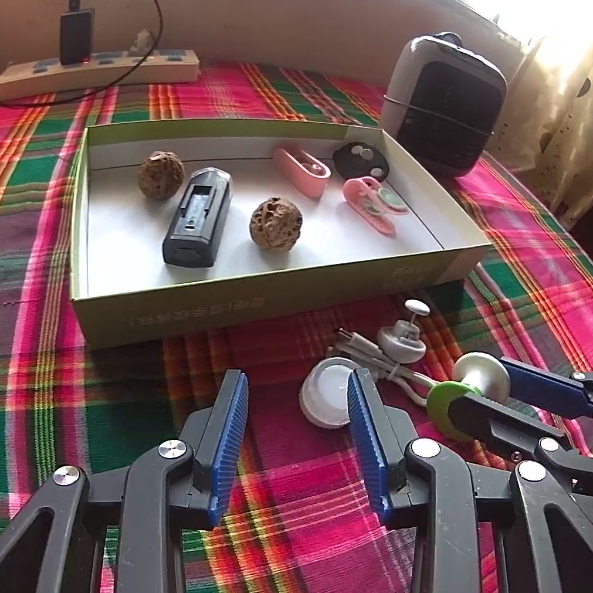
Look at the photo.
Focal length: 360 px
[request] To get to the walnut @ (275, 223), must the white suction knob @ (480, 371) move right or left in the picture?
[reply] Left
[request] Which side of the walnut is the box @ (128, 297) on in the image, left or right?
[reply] Left
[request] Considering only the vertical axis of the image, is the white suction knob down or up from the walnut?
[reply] Down
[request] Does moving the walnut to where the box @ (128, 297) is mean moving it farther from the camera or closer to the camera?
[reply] Closer
